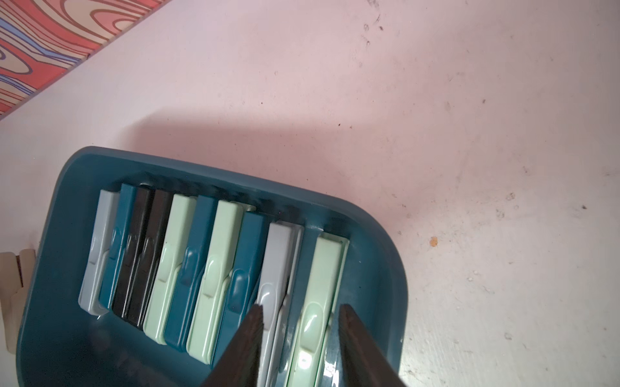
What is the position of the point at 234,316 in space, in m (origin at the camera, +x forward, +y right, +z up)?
(0.192, -0.059, -0.102)

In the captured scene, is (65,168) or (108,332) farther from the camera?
(108,332)

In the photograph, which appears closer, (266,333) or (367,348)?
(367,348)

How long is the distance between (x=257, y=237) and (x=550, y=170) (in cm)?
23.5

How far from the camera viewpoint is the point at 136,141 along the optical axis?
30.3 centimetres

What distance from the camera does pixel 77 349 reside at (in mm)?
269

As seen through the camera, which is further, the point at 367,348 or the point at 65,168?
the point at 65,168

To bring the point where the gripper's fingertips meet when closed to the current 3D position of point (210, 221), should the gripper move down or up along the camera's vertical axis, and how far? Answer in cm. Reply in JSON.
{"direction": "up", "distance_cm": 2.5}

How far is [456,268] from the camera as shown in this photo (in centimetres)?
17.3

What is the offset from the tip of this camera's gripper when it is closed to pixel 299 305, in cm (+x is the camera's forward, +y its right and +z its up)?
(11.2, -0.2, -5.0)

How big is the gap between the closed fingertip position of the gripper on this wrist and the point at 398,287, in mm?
74

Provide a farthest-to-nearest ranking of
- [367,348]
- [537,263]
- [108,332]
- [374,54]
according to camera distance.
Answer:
1. [108,332]
2. [374,54]
3. [537,263]
4. [367,348]

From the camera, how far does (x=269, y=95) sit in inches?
9.60

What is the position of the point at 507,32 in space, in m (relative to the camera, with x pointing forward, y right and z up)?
(0.181, 0.173, 0.126)

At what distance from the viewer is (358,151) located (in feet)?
0.678

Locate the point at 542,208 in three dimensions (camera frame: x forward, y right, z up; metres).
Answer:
(0.161, 0.180, -0.011)

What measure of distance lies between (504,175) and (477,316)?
104 mm

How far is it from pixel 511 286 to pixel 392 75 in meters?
0.189

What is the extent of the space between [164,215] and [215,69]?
17.7 centimetres

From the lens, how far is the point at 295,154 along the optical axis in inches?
8.90

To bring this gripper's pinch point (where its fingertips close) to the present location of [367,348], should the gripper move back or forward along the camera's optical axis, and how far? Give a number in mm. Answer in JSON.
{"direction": "back", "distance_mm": 26}

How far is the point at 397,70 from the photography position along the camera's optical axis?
20.5 centimetres

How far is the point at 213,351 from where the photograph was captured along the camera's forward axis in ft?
0.637

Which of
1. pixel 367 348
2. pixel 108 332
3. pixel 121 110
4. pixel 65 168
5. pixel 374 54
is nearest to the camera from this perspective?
pixel 367 348

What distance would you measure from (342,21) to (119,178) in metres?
0.300

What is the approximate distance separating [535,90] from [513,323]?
0.551ft

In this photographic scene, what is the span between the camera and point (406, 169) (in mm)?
192
